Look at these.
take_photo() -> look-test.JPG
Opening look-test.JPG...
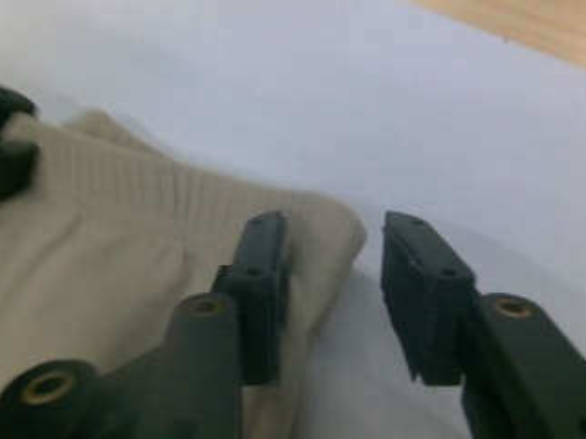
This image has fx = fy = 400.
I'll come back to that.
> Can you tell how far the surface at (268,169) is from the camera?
Maybe 146 mm.
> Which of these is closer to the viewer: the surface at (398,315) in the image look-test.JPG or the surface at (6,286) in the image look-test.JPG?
Should be the surface at (398,315) in the image look-test.JPG.
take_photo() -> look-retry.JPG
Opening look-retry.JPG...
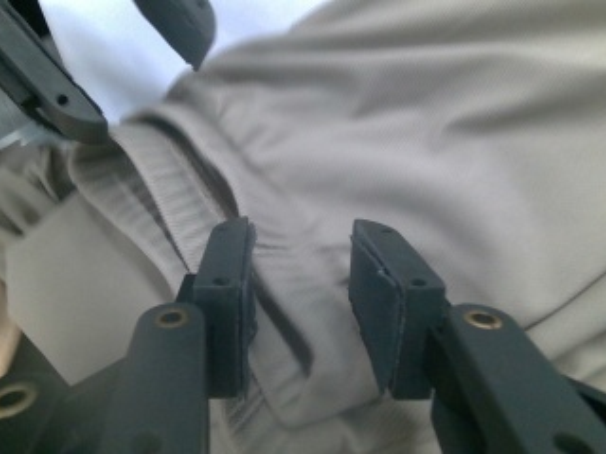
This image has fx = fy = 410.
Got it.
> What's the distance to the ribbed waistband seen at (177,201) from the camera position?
Around 136 mm.
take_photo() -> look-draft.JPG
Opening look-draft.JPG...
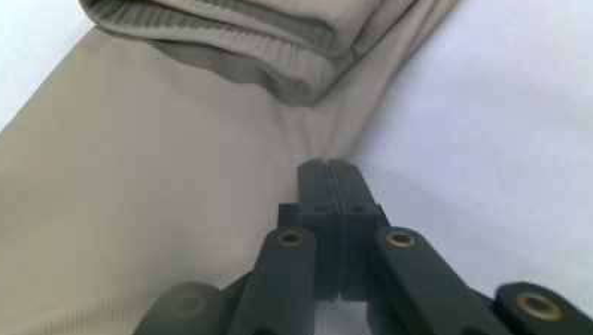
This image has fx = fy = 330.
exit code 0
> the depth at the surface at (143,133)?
122 mm, roughly.
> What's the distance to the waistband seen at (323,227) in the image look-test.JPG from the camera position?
105 mm or so.
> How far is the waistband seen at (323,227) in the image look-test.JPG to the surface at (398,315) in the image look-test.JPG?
About 30 mm.
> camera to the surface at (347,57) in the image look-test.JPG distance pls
Its depth is about 171 mm.
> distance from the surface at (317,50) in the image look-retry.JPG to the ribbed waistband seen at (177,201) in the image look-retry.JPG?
Estimated: 91 mm.
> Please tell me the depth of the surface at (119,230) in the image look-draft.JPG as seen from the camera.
The camera is 98 mm from the surface at (119,230) in the image look-draft.JPG.
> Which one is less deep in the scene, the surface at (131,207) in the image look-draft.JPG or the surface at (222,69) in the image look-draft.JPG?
The surface at (131,207) in the image look-draft.JPG is the nearer one.
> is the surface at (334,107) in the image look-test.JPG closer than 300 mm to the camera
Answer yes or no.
Yes
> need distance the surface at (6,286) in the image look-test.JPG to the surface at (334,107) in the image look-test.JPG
That's roughly 125 mm.
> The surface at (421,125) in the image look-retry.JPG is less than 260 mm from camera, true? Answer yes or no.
Yes
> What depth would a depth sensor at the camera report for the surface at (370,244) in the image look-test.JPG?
I'd say 112 mm.
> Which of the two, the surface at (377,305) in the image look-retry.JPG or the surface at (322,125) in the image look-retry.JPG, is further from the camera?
The surface at (322,125) in the image look-retry.JPG, by depth.
